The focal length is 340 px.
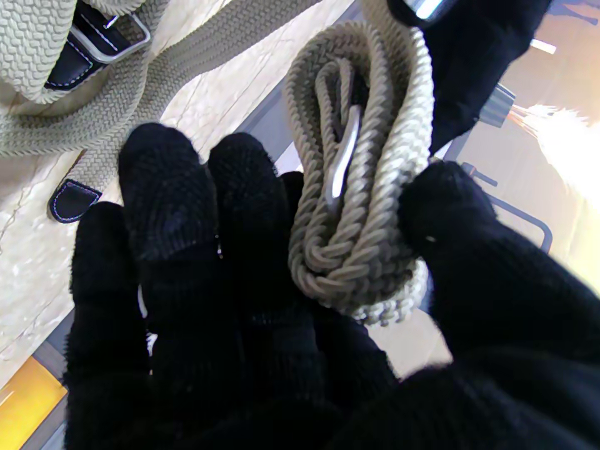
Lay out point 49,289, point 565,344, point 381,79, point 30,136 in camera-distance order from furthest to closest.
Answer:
point 49,289 > point 30,136 > point 381,79 > point 565,344

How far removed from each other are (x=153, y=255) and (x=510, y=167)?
576 millimetres

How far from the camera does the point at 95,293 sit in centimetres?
8.9

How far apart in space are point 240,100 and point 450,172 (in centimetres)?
44.6

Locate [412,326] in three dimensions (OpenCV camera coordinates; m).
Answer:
(0.129, 0.118, 0.407)

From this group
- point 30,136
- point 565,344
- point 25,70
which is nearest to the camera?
point 565,344

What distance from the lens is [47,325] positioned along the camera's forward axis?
1.202 feet

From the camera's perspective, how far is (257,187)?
0.284 ft

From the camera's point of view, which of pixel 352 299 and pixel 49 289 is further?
pixel 49 289

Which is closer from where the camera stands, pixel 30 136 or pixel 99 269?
pixel 99 269

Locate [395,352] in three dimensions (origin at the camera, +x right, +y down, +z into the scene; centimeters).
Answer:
(10.7, 14.4, 39.5)

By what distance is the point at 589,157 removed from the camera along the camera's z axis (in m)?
0.55

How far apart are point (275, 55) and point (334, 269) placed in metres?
0.50

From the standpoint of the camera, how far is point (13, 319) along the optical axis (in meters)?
0.31

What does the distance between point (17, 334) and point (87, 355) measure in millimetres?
344

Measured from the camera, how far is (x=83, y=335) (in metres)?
0.09

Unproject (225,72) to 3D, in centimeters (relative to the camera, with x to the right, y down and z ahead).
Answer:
(-9.0, -18.2, 40.2)

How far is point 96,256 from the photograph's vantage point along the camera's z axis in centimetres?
8.9

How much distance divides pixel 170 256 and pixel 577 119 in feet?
2.37

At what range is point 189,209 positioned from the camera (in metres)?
0.07

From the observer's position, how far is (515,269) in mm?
63

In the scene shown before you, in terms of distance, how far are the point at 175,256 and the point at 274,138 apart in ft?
1.54

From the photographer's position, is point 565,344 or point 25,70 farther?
point 25,70
